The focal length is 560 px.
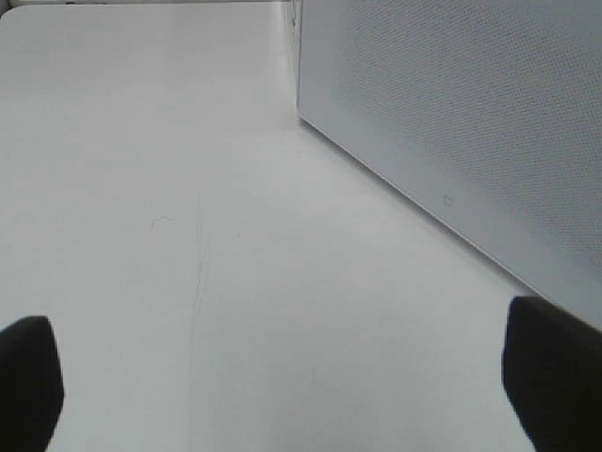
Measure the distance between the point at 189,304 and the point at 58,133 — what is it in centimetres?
23.7

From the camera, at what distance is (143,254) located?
0.44 meters

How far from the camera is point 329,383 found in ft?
1.25

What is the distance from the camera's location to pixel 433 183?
1.443ft

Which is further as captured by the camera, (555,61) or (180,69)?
(180,69)

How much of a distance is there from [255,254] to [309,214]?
6.0 centimetres

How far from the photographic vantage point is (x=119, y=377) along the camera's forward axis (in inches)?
14.98

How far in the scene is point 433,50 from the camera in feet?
1.22

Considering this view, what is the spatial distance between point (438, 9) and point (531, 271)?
7.64 inches

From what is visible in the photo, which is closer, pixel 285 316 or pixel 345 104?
pixel 285 316

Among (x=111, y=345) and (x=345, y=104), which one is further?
(x=345, y=104)

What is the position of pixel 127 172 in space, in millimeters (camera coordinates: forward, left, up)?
(499, 155, 48)

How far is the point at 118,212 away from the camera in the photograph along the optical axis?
0.47 m

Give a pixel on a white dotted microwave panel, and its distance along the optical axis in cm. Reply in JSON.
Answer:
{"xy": [493, 129], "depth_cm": 36.7}

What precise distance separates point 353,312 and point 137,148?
0.838 feet

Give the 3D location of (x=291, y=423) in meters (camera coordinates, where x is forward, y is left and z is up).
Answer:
(0.363, 0.006, -0.125)

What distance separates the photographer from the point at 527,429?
117 millimetres

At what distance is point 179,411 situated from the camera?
1.203 feet
